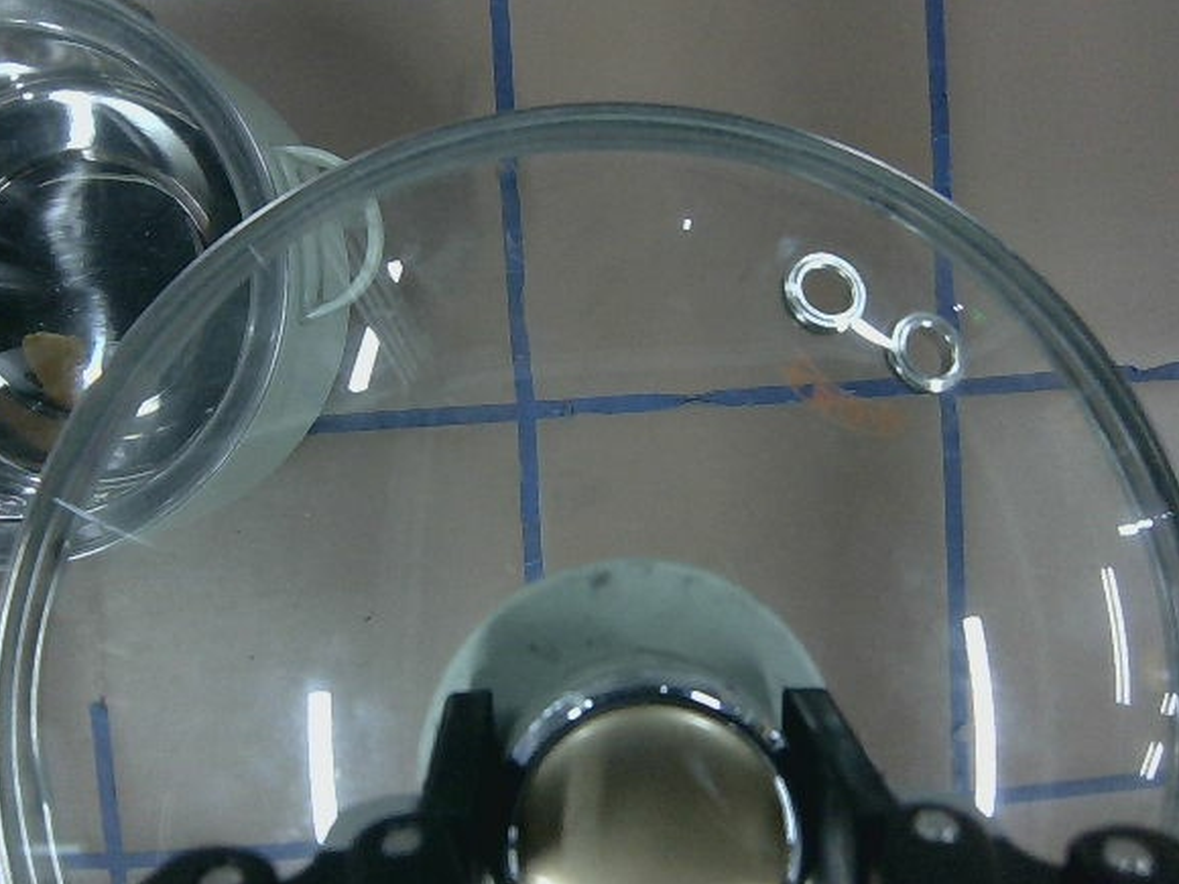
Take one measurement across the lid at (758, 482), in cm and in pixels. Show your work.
True span ≈ 22.4 cm
Opposite edges: (36, 503), (1170, 471)
Span in the image = √((1170 − 36)² + (503 − 471)²) = 1134 px
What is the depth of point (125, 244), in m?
0.470
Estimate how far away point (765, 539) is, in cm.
52.7
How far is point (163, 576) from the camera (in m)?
0.517
